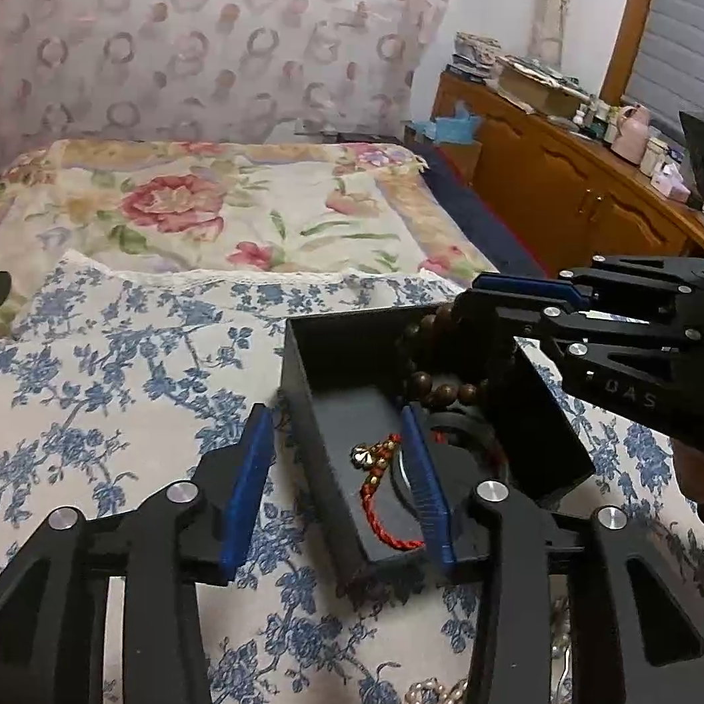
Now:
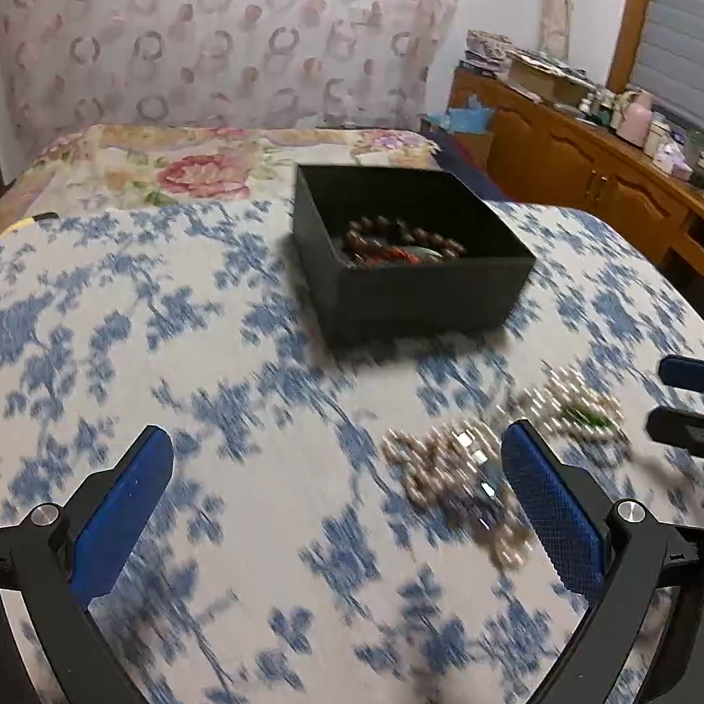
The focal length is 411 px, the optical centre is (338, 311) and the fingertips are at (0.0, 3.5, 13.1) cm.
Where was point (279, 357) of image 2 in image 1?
[284, 606]
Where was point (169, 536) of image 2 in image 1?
out of view
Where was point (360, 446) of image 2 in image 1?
[383, 700]
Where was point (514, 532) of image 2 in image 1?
out of view
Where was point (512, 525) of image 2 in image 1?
out of view
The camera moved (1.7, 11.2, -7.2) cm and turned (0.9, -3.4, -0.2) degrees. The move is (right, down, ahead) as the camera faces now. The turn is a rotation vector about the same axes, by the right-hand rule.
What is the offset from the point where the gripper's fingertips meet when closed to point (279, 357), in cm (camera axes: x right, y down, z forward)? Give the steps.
In image 1: (284, 606)
Lens distortion: too large to triangulate
Depth by eye: about 22.3 cm
Right of the camera = (x - centre x) * depth / focal length = (279 - 338) * 22.3 / 411 = -3.2 cm
Down from the camera = (y - centre y) * depth / focal length = (357 - 311) * 22.3 / 411 = 2.5 cm
From the fingertips = (right, down, depth) - fingertips = (-3.2, 2.5, 22.3) - (0.0, 3.5, 13.1) = (-3.2, -1.0, 9.2) cm
Between the fingers? no
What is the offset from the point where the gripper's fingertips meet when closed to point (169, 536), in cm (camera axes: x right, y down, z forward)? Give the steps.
In image 1: out of view, so can't triangulate
Depth by eye: about 14.1 cm
Right of the camera: about -7.0 cm
Down from the camera: about 9.3 cm
From the fingertips = (right, down, depth) - fingertips = (-7.0, 9.3, 14.1) - (0.0, 3.5, 13.1) = (-7.0, 5.8, 1.0) cm
Between the fingers? no
